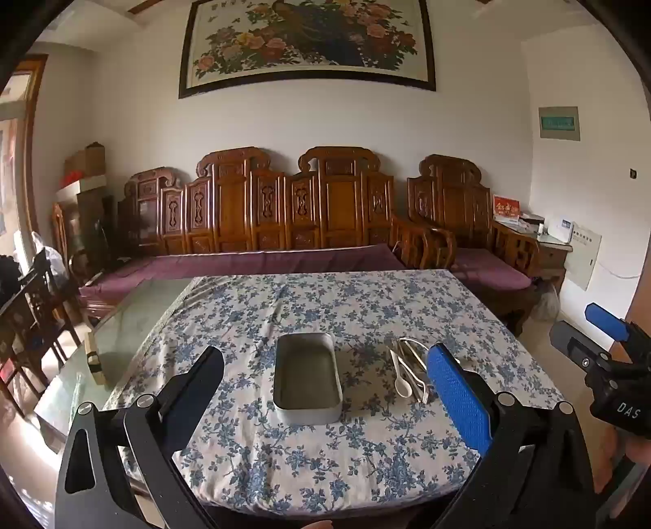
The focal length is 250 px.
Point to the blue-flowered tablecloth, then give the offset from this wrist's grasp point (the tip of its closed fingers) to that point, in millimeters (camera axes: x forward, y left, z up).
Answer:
(326, 456), offset (205, -2, -260)

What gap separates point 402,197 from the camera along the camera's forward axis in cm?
159.6

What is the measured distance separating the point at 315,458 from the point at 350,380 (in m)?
0.195

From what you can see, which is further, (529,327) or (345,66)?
(529,327)

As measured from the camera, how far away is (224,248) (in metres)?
1.555

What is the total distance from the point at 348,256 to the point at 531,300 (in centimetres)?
118.8

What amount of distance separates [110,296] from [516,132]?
10.307 feet

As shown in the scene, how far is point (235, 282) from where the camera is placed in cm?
90.1

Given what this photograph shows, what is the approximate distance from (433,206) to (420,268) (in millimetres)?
678

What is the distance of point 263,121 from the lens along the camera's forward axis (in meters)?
1.370

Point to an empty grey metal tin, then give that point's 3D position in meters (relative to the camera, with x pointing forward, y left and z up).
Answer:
(307, 377), at (0.500, 0.037, -0.212)

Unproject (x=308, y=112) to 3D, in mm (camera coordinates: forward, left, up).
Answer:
(1362, 109, 1056)

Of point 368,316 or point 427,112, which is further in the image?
point 427,112

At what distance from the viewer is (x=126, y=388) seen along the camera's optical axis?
405 millimetres

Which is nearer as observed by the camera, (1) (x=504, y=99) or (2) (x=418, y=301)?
(2) (x=418, y=301)

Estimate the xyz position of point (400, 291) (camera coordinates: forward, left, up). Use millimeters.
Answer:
(833, -258, -50)

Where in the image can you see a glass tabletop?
[134, 326]

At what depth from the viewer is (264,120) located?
1.366m

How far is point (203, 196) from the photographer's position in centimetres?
148.1

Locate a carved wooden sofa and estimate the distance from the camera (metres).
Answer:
(285, 212), 1.528 metres

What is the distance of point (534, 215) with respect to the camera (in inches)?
58.95
